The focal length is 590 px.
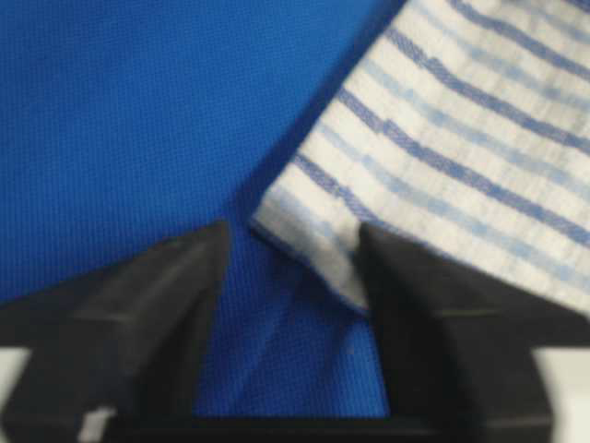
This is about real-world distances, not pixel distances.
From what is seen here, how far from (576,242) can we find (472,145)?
0.040 metres

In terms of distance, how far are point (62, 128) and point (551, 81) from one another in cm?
14.7

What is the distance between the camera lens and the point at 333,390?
0.148 meters

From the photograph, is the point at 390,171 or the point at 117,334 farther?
the point at 390,171

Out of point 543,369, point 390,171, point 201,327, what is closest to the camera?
point 543,369

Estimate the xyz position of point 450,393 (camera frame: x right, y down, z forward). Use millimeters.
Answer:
(26, 27, 91)

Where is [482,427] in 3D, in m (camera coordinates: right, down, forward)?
(0.028, 0.030, 0.083)

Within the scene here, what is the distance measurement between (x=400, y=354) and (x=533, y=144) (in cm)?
8.6

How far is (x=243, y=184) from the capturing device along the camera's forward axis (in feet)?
0.533

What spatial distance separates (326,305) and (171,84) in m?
0.078

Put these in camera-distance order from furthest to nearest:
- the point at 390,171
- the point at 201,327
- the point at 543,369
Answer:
the point at 390,171, the point at 201,327, the point at 543,369

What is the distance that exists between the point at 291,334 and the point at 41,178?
0.080 m

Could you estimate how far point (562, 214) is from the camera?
0.167 metres

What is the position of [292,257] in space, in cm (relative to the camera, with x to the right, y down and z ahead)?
(0.2, 1.1, 15.7)

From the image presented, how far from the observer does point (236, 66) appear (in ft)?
0.571

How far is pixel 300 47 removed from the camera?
6.99 inches

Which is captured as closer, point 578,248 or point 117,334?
point 117,334

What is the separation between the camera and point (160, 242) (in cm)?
14.2

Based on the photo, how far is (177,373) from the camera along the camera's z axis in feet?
0.423

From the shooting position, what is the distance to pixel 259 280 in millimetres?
155

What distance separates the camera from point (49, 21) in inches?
6.90

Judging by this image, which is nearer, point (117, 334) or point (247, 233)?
point (117, 334)

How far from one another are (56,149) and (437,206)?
0.107 metres
